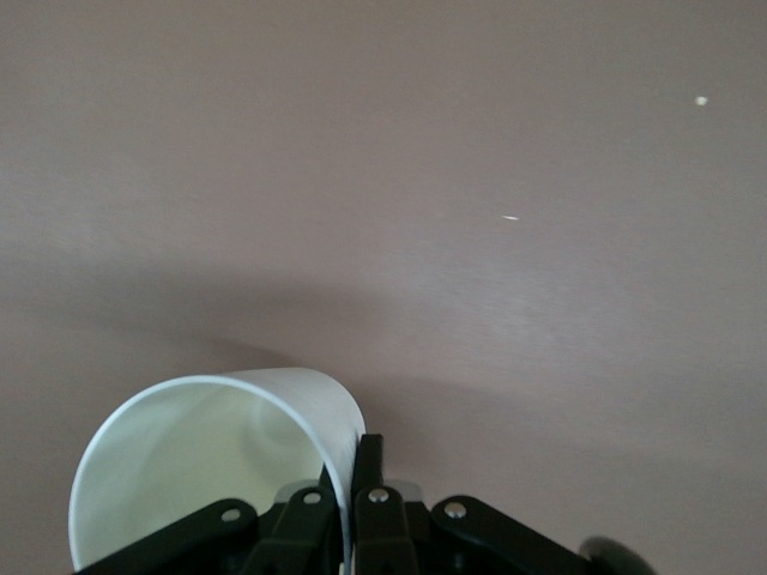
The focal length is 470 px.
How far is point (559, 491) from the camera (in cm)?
24.7
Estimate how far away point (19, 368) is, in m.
0.247
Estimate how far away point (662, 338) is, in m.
0.251
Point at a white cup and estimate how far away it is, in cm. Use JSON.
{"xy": [198, 440], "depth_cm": 17.8}
